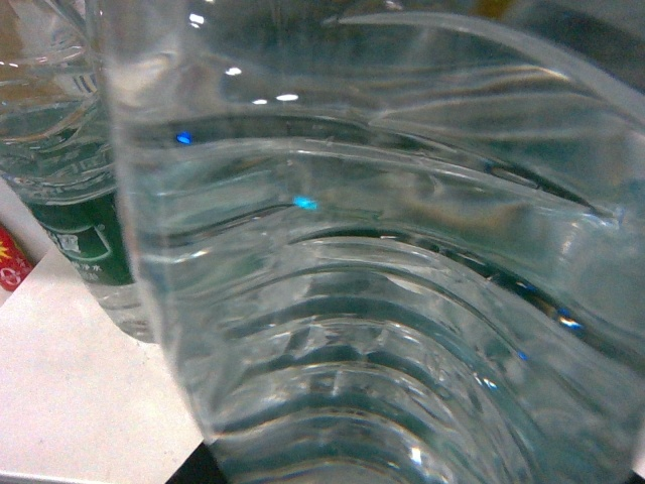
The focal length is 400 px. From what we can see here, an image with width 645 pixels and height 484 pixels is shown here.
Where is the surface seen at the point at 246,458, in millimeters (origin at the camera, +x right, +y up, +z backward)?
(-17, -42, -81)

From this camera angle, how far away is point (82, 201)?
0.165 meters

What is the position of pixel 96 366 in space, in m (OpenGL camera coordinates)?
(-0.143, -0.071, -0.246)

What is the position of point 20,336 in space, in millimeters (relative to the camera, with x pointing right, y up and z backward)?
(-204, -56, -266)

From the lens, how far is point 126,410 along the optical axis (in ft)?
0.738

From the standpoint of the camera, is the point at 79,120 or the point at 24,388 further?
the point at 24,388

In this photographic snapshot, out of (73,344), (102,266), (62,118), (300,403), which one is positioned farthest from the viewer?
(73,344)

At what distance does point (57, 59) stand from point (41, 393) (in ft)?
0.631

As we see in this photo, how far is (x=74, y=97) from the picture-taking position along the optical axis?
5.76 inches

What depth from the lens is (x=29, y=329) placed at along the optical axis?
0.270 meters

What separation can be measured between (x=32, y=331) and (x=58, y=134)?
18.2 cm

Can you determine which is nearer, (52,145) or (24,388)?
(52,145)

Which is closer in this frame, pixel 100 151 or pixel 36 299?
pixel 100 151

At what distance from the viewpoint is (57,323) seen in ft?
0.891

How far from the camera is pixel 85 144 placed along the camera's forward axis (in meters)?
0.154

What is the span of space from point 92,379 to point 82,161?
0.480 feet

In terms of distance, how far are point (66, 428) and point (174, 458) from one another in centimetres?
6.8

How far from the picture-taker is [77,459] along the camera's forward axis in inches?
8.20

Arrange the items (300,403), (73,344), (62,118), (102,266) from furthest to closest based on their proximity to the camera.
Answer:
(73,344)
(102,266)
(62,118)
(300,403)

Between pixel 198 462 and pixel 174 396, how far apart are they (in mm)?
163

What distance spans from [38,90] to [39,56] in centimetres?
1.1

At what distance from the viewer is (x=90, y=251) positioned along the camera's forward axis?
18.2 centimetres

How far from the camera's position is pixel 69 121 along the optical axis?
0.485ft
